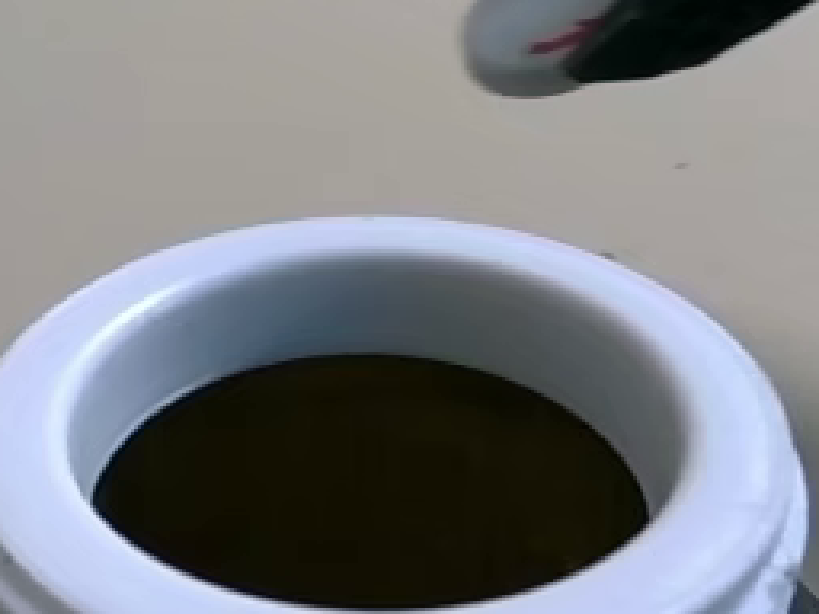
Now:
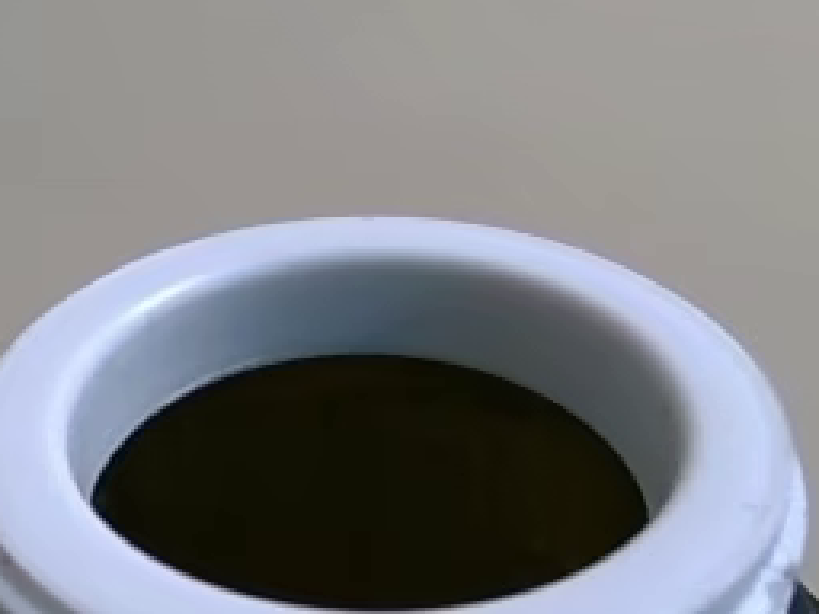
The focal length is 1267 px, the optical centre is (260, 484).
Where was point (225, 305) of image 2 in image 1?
moved
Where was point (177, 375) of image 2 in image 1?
moved
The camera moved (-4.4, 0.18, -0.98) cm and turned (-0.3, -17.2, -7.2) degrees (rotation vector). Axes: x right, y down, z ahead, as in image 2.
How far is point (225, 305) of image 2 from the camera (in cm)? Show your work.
Match in image 1: it moved, so can't triangulate
Depth: about 8.9 cm
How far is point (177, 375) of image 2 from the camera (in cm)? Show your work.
Match in image 1: it moved, so can't triangulate
Depth: about 9.0 cm
